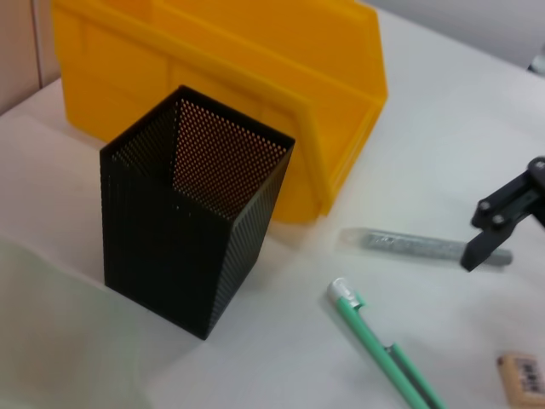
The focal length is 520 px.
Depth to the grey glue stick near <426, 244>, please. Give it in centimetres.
Around 38.3cm.
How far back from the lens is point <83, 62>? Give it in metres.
Around 0.345m.
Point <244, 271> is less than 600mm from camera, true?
Yes.
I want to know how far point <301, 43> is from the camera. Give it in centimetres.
Around 40.6cm.
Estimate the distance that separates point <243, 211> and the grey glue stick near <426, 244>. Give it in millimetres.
Around 197mm.
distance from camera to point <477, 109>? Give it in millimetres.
Around 547mm.
